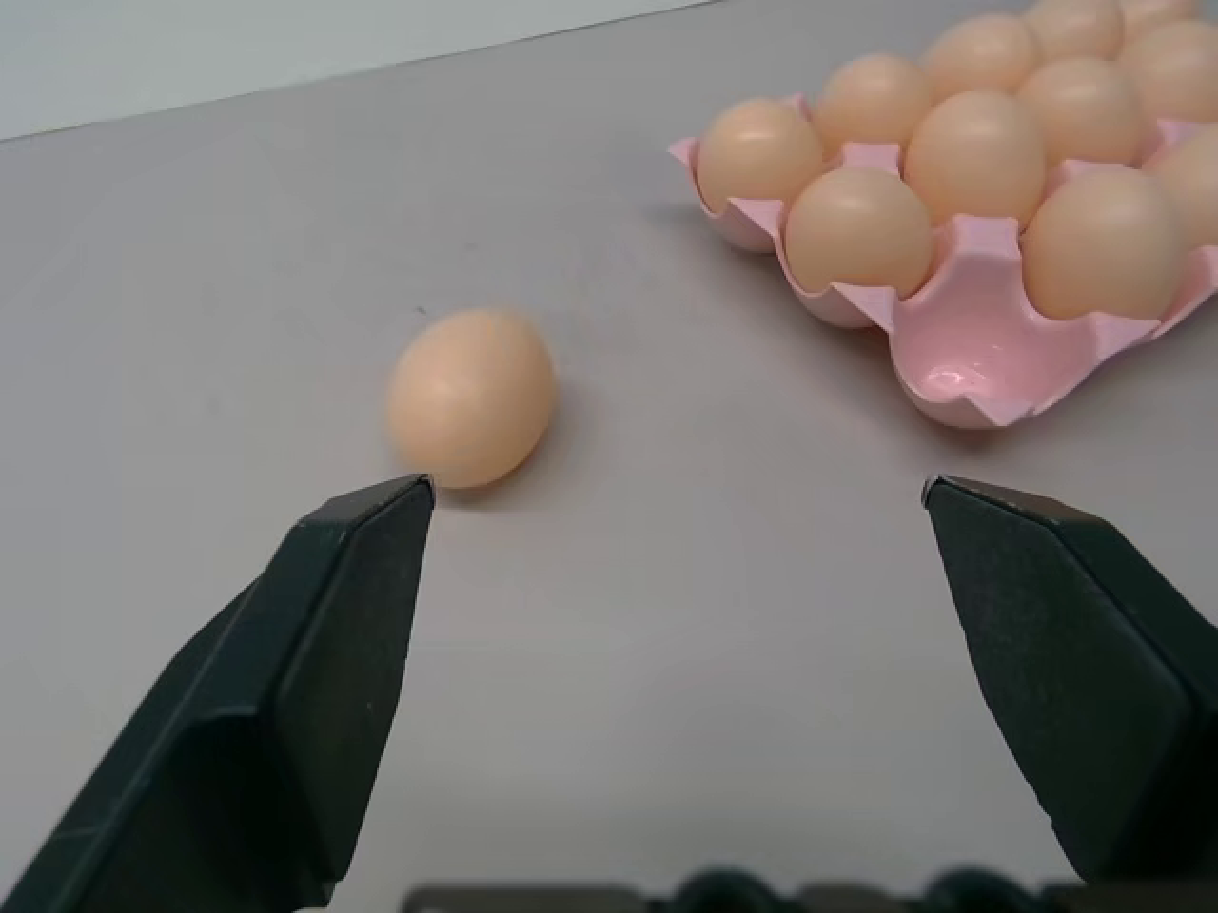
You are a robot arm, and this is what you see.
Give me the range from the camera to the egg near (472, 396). 6.7 in
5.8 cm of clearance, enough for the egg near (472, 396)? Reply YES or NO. YES
